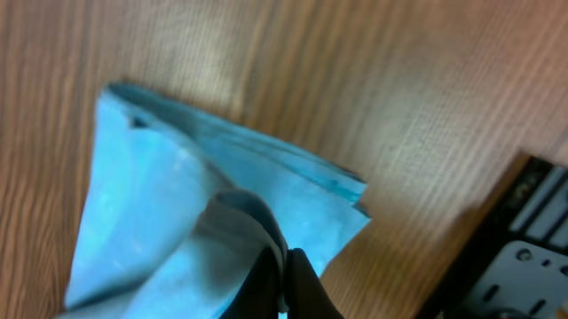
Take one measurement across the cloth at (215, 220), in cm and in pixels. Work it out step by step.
Real size: about 18.8 cm
Opposite edges: (87, 199), (347, 242)
Apparent size = sqrt((347 - 87)^2 + (242 - 199)^2) = 264 px
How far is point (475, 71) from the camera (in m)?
0.176
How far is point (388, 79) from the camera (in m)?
0.177
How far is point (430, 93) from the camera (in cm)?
18.0
